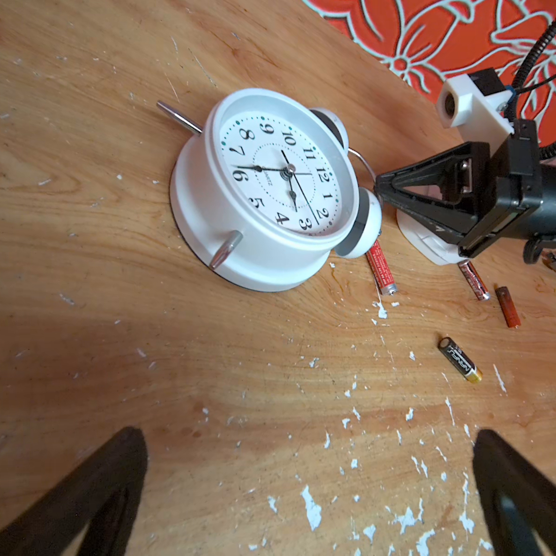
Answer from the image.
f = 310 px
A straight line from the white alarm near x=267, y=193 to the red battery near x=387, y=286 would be 13 centimetres long.
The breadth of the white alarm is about 12 centimetres.
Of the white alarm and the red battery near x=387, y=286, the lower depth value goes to the white alarm.
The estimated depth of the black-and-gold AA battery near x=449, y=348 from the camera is 28 centimetres.
